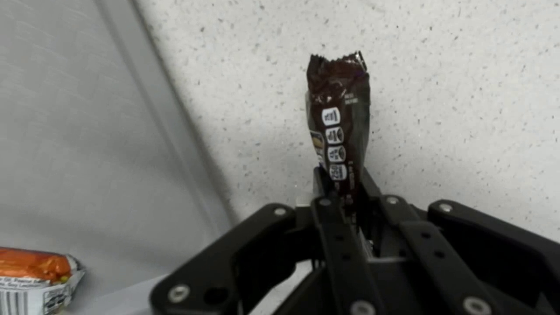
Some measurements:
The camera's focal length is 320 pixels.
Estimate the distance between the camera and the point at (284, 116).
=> 20.0 centimeters.
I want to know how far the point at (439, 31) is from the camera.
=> 19.3 centimeters.
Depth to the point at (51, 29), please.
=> 16.2 centimeters.
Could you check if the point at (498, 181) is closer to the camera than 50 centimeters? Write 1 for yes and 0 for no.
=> 1
